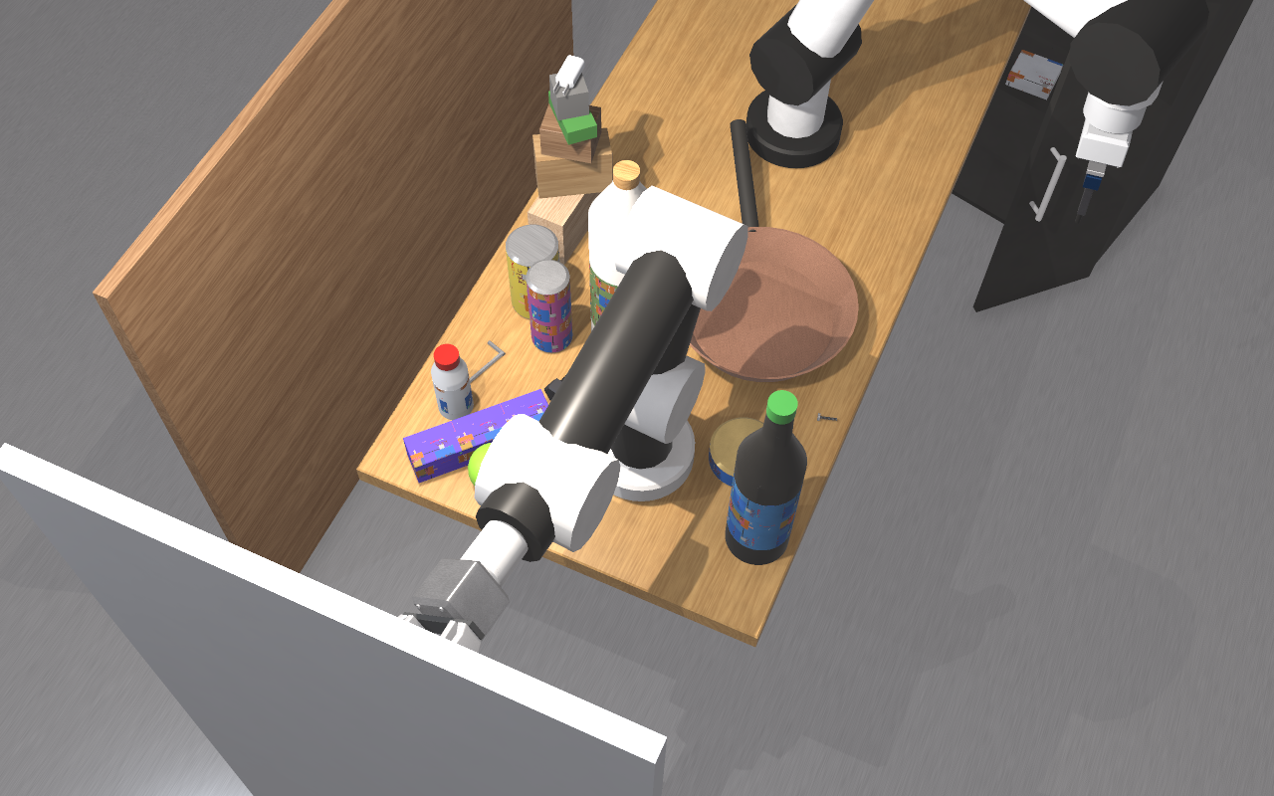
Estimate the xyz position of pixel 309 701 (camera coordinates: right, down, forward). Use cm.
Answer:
(-28.8, 26.7, 120.6)

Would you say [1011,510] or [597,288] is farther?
[1011,510]

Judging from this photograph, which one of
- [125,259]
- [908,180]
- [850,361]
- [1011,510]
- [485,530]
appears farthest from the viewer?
[1011,510]

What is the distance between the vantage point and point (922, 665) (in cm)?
228.1

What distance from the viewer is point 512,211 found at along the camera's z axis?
2682 mm

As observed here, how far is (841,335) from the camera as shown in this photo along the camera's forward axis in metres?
1.750

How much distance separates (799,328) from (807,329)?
10mm

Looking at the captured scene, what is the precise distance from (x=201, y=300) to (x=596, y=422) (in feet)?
2.198

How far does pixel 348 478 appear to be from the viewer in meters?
2.404

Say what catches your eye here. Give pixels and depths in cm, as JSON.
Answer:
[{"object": "block", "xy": [573, 172], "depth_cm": 176.0}, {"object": "hex key", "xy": [491, 362], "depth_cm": 174.9}]

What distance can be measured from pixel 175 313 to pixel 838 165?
914mm

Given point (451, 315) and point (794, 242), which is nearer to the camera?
point (794, 242)

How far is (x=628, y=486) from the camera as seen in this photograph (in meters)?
1.625

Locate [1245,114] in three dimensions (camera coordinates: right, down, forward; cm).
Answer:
(130.2, -60.6, 294.3)

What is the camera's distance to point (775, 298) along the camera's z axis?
1.809 metres

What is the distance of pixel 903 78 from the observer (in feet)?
6.654

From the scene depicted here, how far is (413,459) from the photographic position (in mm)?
1634

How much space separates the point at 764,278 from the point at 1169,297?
122.5 cm
